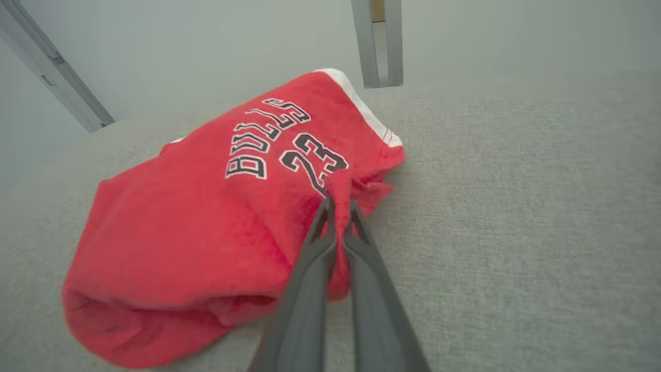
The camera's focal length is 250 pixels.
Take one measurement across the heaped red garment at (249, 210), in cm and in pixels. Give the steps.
Physical size ≈ 20.9 cm
Endpoints: (64, 311), (393, 133)
Apparent size = √((393 - 64)² + (311 - 133)²) = 374 px
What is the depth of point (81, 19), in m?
0.676
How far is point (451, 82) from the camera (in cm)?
30.0
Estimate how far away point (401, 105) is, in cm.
27.2
